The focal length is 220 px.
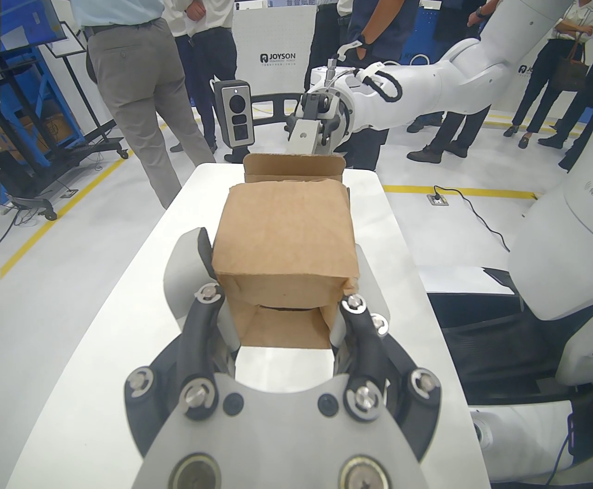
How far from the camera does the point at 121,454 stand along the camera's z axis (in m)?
0.245

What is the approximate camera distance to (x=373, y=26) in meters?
0.881

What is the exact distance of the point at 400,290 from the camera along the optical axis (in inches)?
16.42

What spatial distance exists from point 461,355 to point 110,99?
4.857 ft

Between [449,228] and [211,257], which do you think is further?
[449,228]

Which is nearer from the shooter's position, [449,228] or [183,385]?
[183,385]

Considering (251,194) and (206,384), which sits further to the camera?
(251,194)

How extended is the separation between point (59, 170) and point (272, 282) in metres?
2.691

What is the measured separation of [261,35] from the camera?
226.1 cm

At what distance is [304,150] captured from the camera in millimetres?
165

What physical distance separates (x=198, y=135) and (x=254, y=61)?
2.003 meters

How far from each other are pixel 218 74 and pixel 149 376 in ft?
5.915

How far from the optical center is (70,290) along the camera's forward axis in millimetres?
1135

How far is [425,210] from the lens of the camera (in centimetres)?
151.0

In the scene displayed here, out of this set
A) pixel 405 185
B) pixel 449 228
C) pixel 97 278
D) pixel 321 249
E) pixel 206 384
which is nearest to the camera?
pixel 206 384

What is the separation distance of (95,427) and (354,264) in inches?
15.62

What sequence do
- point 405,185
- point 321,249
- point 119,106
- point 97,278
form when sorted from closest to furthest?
point 321,249 < point 119,106 < point 97,278 < point 405,185

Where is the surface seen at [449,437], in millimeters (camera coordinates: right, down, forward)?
(211, 240, 258)

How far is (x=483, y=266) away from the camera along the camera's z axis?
1178mm

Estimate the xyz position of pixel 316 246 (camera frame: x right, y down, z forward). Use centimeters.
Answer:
(1.5, -0.1, 10.2)

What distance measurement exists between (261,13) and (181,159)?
5.667ft

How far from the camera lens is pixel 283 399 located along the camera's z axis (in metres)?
0.060

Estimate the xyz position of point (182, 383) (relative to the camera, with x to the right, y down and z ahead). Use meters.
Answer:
(-0.029, 0.038, 0.062)
